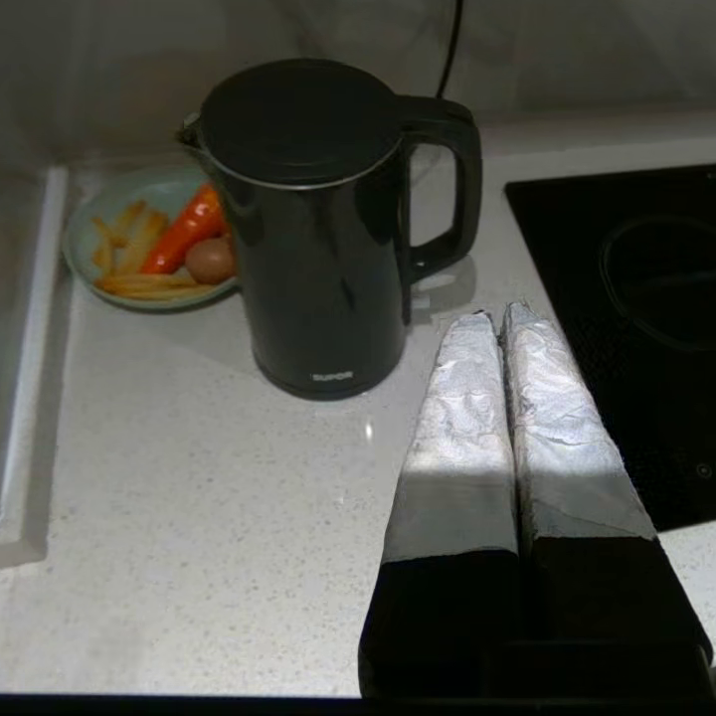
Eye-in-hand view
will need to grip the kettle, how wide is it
About 7.3 inches across.
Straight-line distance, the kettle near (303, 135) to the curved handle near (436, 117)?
About 3.5 inches, straight-line.
